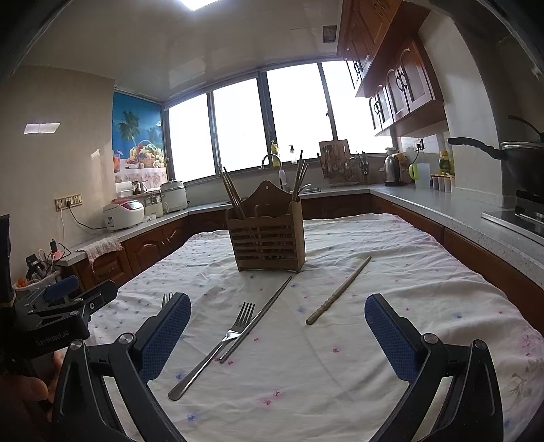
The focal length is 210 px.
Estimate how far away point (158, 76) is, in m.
1.465
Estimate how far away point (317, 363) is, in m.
0.185
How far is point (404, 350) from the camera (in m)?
0.061
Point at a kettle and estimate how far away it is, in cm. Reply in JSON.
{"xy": [391, 168], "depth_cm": 129.0}
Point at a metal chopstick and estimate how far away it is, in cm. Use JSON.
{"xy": [259, 315], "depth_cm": 28.5}
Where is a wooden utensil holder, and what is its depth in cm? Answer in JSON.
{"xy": [269, 240], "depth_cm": 41.5}
